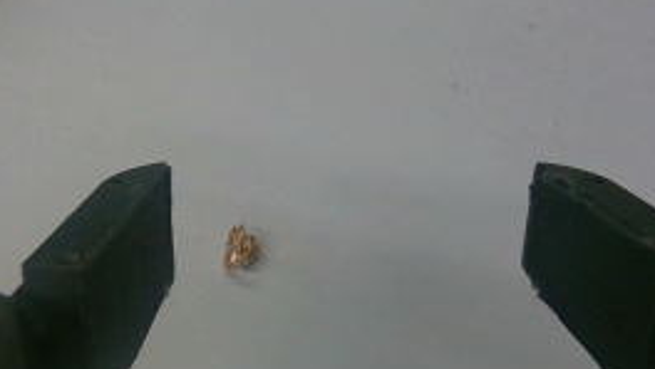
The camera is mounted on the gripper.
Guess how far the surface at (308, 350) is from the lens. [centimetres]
19.0 centimeters.
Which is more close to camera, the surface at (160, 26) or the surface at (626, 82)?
The surface at (626, 82).
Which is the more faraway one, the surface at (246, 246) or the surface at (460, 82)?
The surface at (460, 82).
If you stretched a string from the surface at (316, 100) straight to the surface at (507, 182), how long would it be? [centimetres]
8.9 centimeters.
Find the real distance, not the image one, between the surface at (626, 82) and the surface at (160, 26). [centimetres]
22.3 centimeters.
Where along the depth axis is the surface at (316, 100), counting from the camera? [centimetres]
24.4 centimeters.
